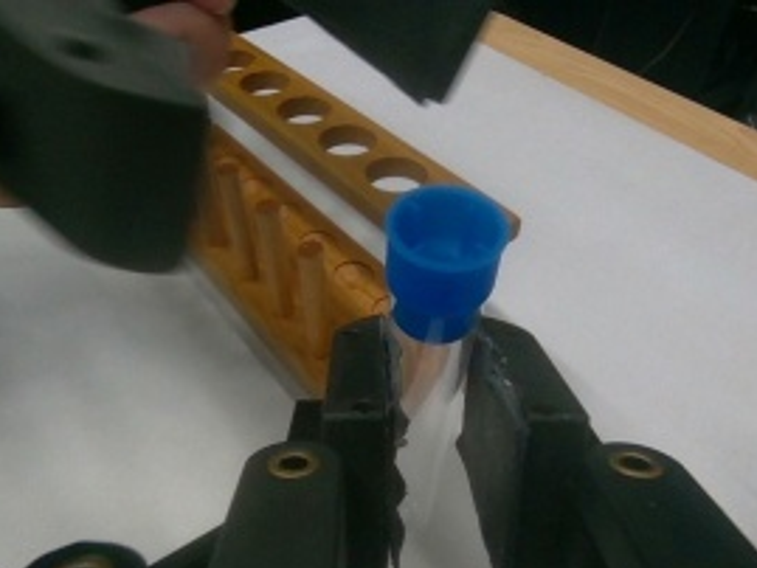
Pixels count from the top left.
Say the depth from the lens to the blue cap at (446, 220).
0.071 m
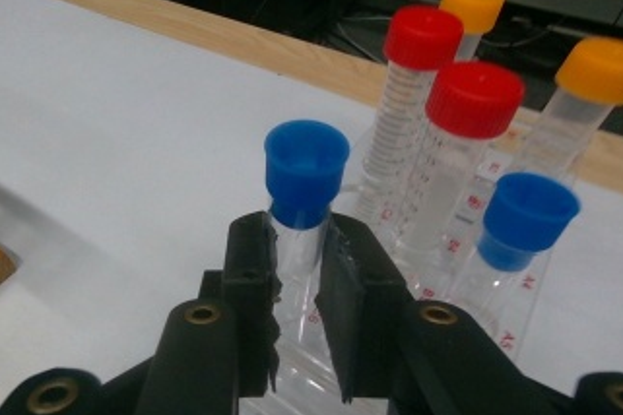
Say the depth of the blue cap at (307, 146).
0.071 m
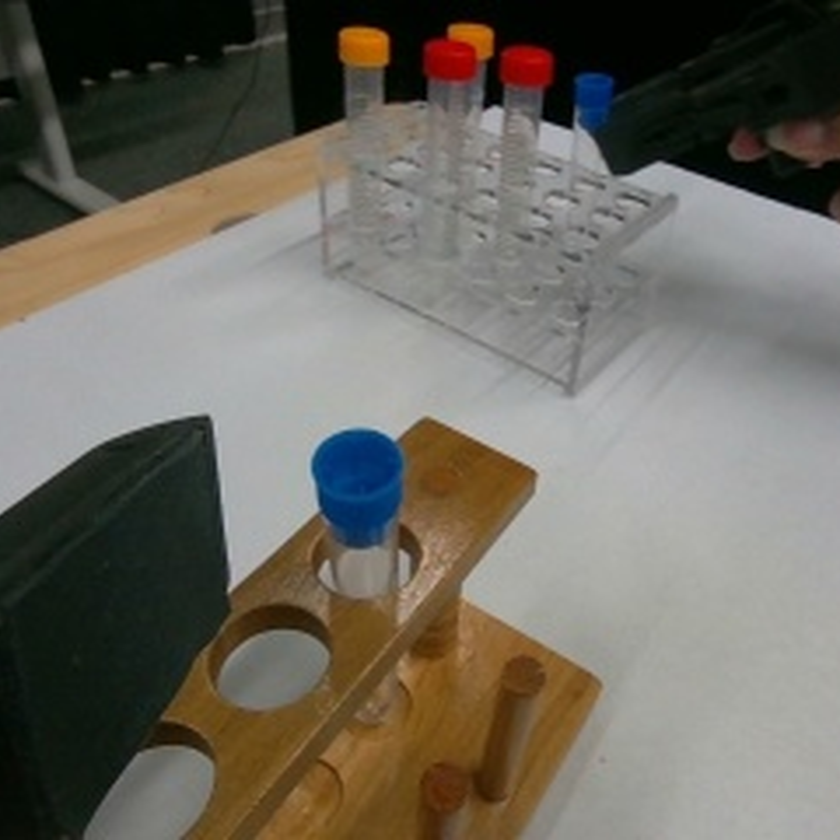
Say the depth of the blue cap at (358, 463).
0.140 m
